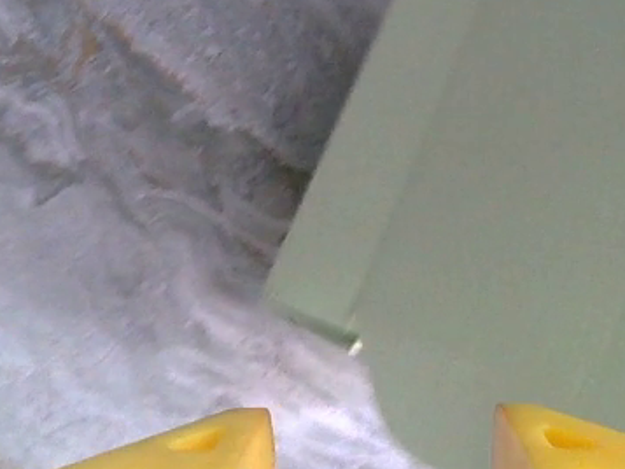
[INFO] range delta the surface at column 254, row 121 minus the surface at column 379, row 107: 5.3 centimeters
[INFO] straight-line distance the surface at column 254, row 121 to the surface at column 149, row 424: 12.5 centimeters
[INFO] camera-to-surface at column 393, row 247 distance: 20.8 centimeters
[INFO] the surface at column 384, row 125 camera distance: 22.8 centimeters
